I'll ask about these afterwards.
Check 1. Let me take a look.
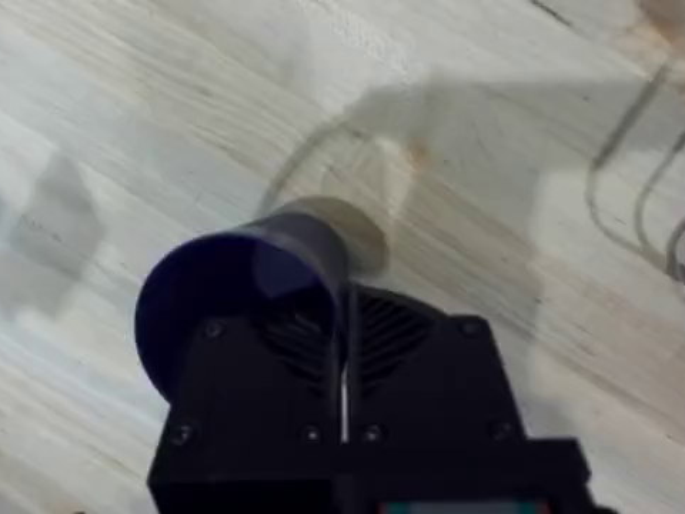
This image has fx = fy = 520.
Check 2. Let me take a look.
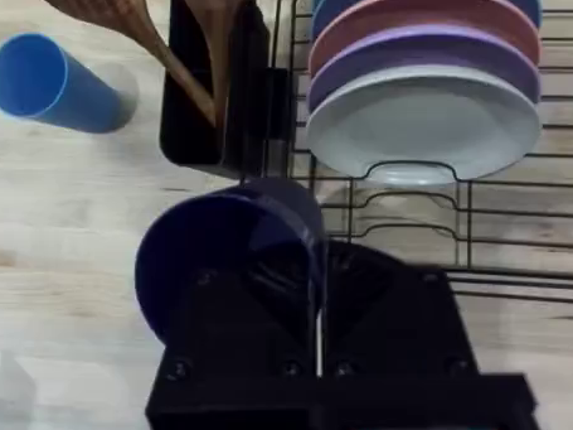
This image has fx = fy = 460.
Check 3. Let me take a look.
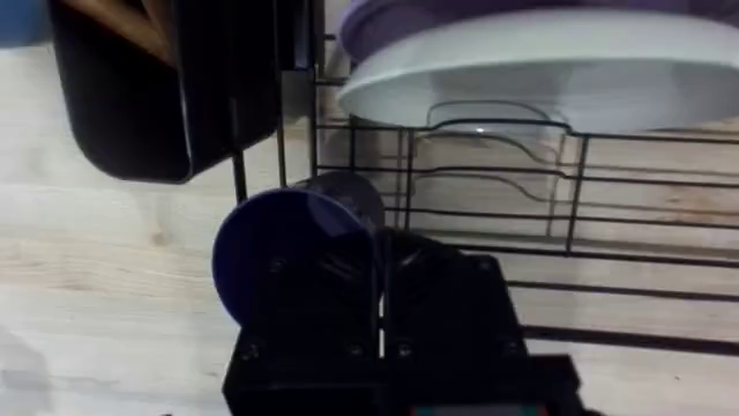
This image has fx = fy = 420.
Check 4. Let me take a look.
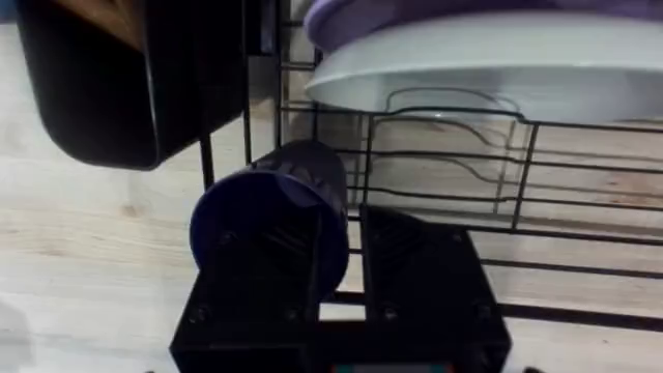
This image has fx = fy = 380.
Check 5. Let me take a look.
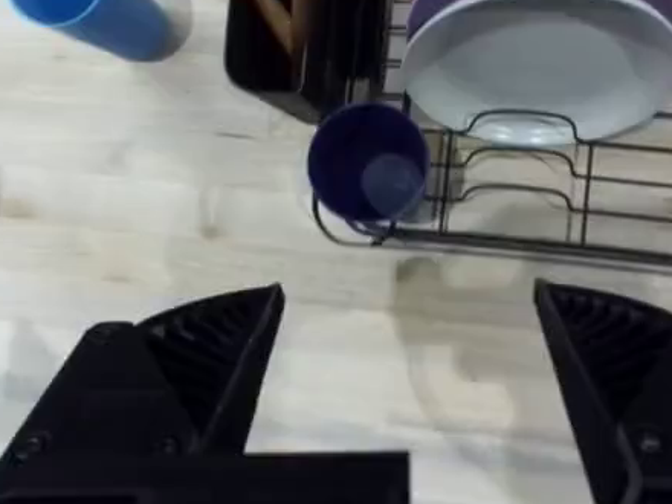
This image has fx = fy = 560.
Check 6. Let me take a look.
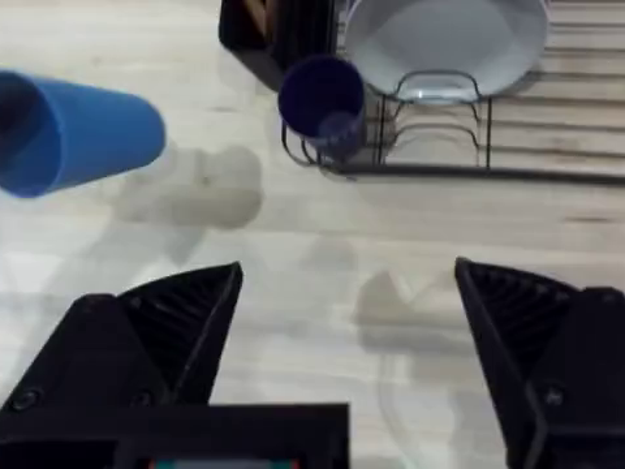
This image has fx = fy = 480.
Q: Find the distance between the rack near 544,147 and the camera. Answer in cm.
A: 47.3
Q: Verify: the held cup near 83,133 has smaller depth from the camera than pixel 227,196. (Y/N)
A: Y
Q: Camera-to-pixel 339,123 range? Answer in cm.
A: 50.1
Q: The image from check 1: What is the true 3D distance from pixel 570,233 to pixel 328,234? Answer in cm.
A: 12.4
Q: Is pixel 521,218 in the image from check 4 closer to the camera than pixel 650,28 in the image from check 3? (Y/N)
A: N
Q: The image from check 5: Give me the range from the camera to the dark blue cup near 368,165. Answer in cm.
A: 43.8
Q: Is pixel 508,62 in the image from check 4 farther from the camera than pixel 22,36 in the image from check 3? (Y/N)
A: N
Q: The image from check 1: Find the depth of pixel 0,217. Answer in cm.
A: 29.6
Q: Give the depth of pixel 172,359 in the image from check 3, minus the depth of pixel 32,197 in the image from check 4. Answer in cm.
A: 4.9
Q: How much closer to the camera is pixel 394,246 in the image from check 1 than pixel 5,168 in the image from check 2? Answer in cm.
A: 25.1
